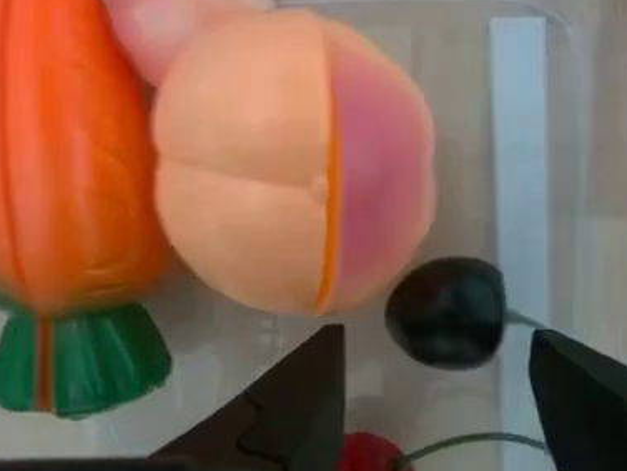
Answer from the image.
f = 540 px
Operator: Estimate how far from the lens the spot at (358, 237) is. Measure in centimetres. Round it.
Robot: I'd estimate 9 cm.
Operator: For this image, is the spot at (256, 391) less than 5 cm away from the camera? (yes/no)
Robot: No.
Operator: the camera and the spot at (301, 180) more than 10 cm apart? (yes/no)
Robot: No.
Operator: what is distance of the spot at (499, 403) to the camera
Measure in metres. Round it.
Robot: Estimated at 0.12 m.
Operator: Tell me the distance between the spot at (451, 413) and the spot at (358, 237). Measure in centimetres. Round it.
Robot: Estimated: 6 cm.
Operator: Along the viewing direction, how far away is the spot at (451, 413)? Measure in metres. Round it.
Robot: About 0.13 m from the camera.
